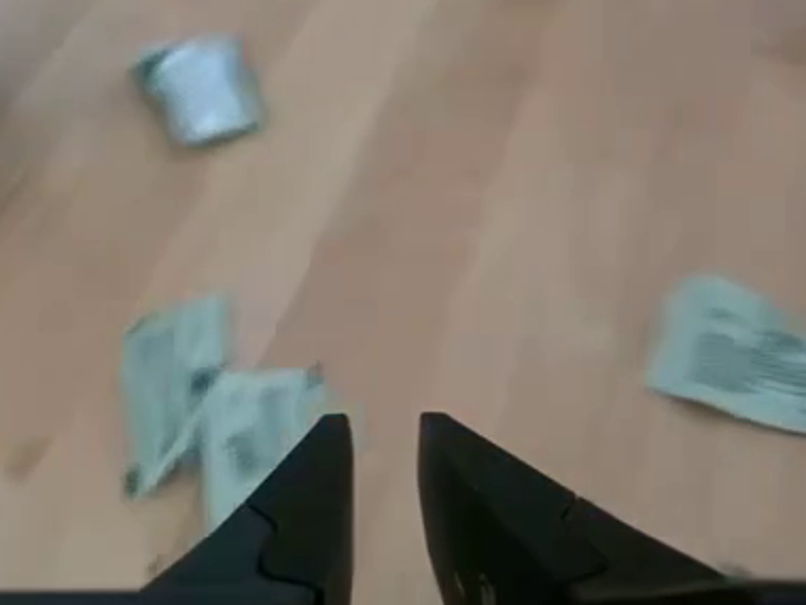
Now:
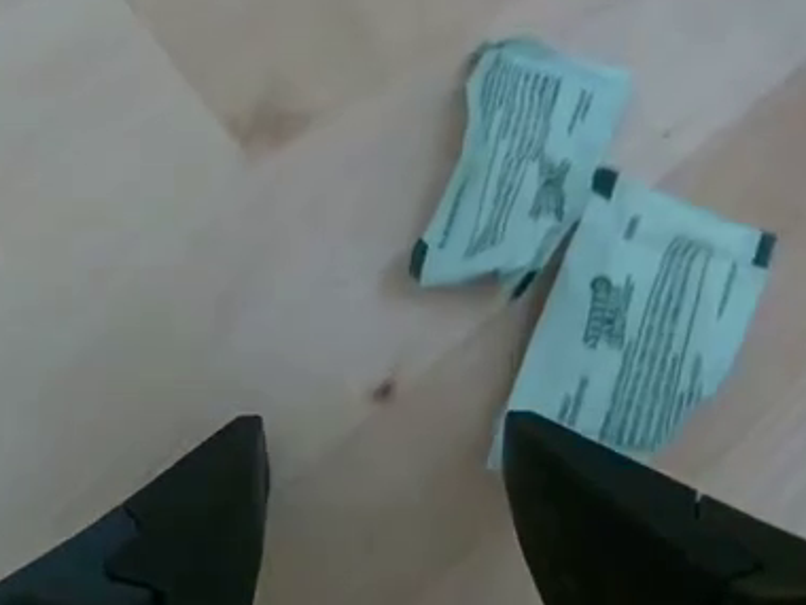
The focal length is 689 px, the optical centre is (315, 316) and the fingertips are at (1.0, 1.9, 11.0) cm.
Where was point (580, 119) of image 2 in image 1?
[198, 340]
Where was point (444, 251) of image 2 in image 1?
[149, 463]
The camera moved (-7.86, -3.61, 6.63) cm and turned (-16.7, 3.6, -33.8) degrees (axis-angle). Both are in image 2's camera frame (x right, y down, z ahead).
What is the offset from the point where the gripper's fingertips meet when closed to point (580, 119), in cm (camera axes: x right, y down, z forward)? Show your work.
In image 1: (198, 340)
Lens distortion: small
With the camera's turn undone = (198, 340) rotated by (16.7, -3.6, 33.8) degrees = (216, 58)
Shift in x = 216 - 580 = -364 px
Pixels from centre = 216 - 315 = -99 px
Depth = (focal length * move right - pixels from centre * move ahead) / shift = (689 * (-7.86) - (-99) * 6.63) / (-364) = (-5415.54 - (-656.37)) / (-364) = -4759.17 / (-364) = 13.1 cm
Right of the camera = (x - centre x) * depth / focal length = (580 - 315) * 13.1 / 689 = 5.0 cm
Down from the camera = (y - centre y) * depth / focal length = (119 - 316) * 13.1 / 689 = -3.7 cm
From the fingertips = (right, down, depth) - fingertips = (5.0, -3.7, 13.1) - (1.0, 1.9, 11.0) = (4.0, -5.6, 2.1) cm
Between the fingers? no
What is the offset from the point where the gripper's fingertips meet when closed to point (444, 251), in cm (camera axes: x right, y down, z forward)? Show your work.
In image 1: (149, 463)
Lens distortion: small
With the camera's turn undone = (149, 463) rotated by (16.7, -3.6, 33.8) degrees = (107, 140)
Shift in x = 107 - 444 = -337 px
Pixels from centre = 107 - 315 = -208 px
Depth = (focal length * move right - pixels from centre * move ahead) / shift = (689 * (-7.86) - (-208) * 6.63) / (-337) = (-5415.54 - (-1379.04)) / (-337) = -4036.5 / (-337) = 12.0 cm
Right of the camera = (x - centre x) * depth / focal length = (444 - 315) * 12.0 / 689 = 2.2 cm
Down from the camera = (y - centre y) * depth / focal length = (251 - 316) * 12.0 / 689 = -1.1 cm
From the fingertips = (right, down, depth) - fingertips = (2.2, -1.1, 12.0) - (1.0, 1.9, 11.0) = (1.2, -3.0, 1.0) cm
Between the fingers? no
